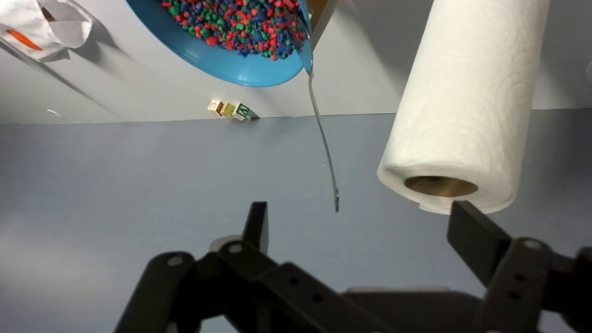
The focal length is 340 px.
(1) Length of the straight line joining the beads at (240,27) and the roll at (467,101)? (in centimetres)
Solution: About 22.0cm.
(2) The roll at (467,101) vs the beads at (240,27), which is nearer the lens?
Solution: The roll is nearer the lens.
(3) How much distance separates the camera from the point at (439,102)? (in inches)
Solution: 9.0in.
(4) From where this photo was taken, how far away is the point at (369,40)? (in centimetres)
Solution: Close to 52.8cm.
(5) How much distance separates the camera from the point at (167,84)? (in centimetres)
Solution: Estimated at 94.2cm.
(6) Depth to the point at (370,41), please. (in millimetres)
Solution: The camera is 529mm from the point at (370,41).
